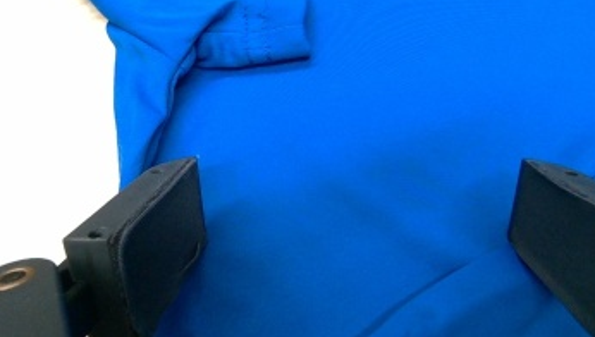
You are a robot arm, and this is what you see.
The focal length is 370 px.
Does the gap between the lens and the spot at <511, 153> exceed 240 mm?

No.

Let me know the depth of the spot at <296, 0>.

135 mm.

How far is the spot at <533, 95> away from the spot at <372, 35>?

69 mm.

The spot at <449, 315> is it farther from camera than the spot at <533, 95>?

No.

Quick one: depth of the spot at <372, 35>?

148 mm.

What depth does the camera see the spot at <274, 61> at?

144 mm.

